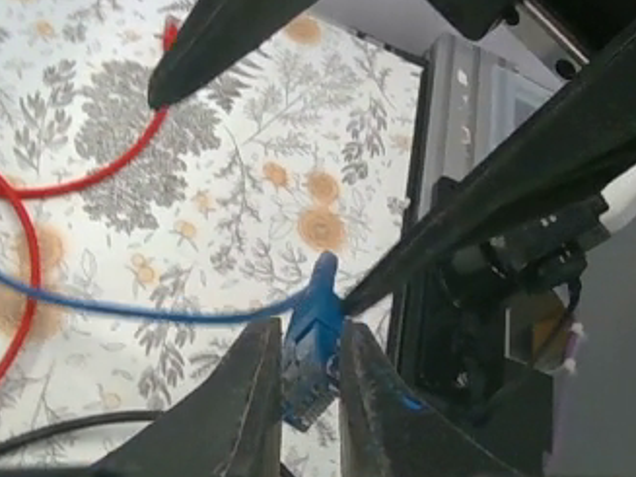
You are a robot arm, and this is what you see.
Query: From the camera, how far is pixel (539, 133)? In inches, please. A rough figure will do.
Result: about 6 in
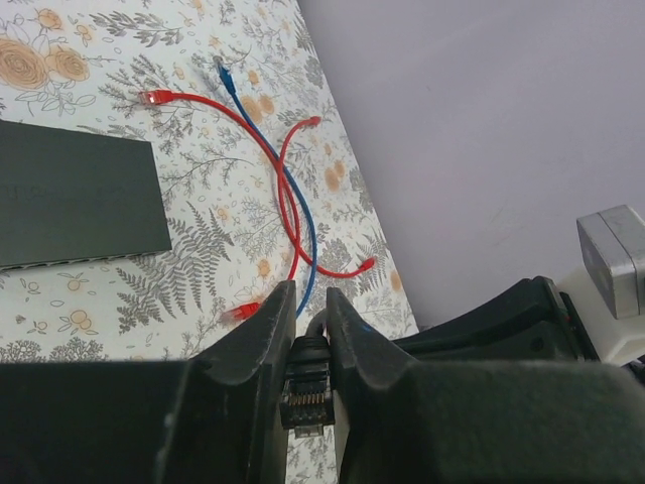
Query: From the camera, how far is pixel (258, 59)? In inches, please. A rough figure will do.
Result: about 22 in
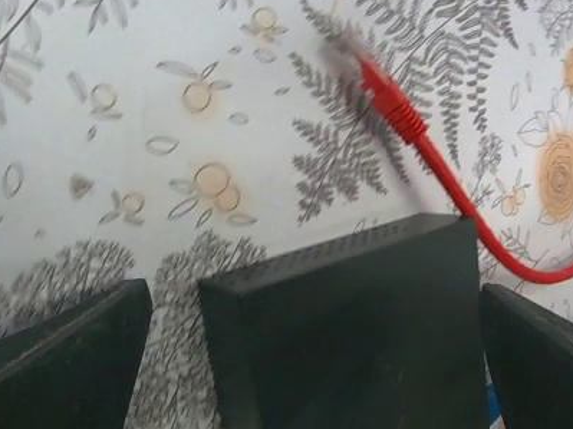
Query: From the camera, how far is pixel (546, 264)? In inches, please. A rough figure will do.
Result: about 11 in
